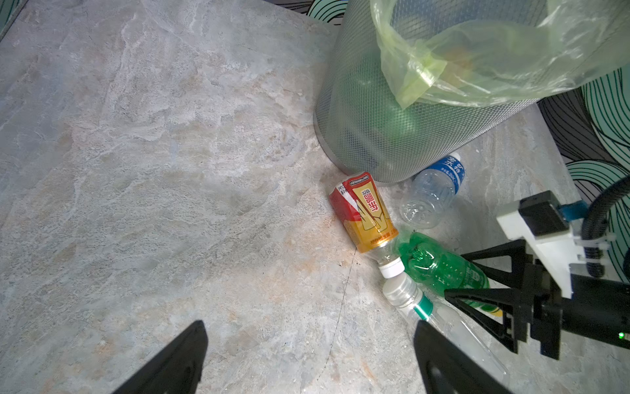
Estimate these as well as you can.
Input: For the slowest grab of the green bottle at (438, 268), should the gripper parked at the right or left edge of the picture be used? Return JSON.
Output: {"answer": "left"}
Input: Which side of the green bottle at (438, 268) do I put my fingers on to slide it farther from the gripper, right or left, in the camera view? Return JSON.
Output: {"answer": "left"}
